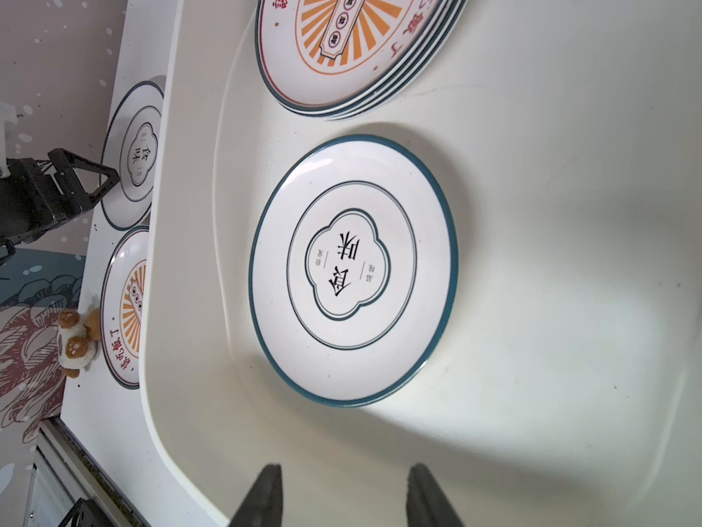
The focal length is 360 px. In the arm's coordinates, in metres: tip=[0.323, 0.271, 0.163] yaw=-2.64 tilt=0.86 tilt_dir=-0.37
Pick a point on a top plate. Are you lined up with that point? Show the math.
Top plate: pixel (344, 19)
Going straight down, the gripper lands at: (485, 401)
Offset right in the picture ≈ -0.077 m
Offset up in the picture ≈ 0.251 m
Picture right, in the arm's axes = (cos(yaw), sin(yaw)) = (cos(-2.64), sin(-2.64)) = (-0.877, -0.481)
Picture up, in the arm's axes = (-sin(yaw), cos(yaw)) = (0.481, -0.877)
Move = offset right × picture right + offset up × picture up = -0.077 × (-0.877, -0.481) + 0.251 × (0.481, -0.877) = (0.188, -0.183) m
Target = tip + move = (0.323, 0.271) + (0.188, -0.183) = (0.511, 0.088) m
Length of the move = √(0.188² + (-0.183)²) = 0.262 m
Lined up (within 0.02 m)? 0.262 ≥ 0.02, so no
